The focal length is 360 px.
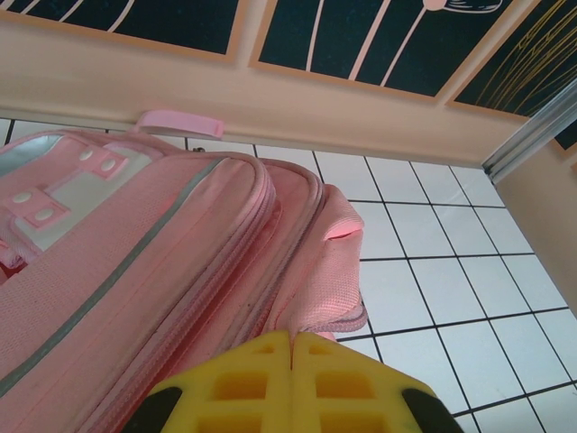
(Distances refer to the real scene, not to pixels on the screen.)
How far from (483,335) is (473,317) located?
2.6 cm

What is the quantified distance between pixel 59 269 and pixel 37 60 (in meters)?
0.30

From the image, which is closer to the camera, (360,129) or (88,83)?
(88,83)

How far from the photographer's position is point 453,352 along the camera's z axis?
452mm

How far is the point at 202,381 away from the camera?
6.7 centimetres

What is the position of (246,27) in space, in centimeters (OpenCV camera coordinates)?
(-4.8, -22.9, 42.5)

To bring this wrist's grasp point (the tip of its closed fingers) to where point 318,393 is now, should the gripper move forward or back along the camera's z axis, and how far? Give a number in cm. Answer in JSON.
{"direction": "back", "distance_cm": 2.7}

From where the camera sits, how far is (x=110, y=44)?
1.331 ft

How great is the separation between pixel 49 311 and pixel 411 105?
57.1 centimetres

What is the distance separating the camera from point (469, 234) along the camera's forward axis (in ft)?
1.96

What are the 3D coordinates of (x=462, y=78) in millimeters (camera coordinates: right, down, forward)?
(282, -224, 567)

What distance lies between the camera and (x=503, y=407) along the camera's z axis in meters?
0.43

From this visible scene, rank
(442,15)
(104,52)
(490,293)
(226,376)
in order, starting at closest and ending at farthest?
1. (226,376)
2. (104,52)
3. (442,15)
4. (490,293)

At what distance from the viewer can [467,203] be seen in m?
0.65

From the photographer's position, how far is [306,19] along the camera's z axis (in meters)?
0.43

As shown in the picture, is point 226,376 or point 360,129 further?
point 360,129

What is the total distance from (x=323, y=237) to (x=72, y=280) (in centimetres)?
18.0

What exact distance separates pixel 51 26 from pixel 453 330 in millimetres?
598

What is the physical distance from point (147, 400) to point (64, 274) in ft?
0.67

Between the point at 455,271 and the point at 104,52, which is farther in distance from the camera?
the point at 455,271

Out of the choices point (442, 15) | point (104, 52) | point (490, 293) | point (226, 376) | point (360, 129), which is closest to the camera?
point (226, 376)

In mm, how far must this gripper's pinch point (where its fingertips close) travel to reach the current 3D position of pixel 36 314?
195

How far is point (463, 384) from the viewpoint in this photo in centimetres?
42.9

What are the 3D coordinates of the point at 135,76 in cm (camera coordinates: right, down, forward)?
(-18.9, -17.8, 44.4)

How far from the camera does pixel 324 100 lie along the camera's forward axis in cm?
54.4

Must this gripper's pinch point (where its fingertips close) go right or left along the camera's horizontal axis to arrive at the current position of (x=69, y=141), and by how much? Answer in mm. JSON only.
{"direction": "left", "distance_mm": 220}

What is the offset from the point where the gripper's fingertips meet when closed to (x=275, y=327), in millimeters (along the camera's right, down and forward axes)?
(-5, -3, 9)
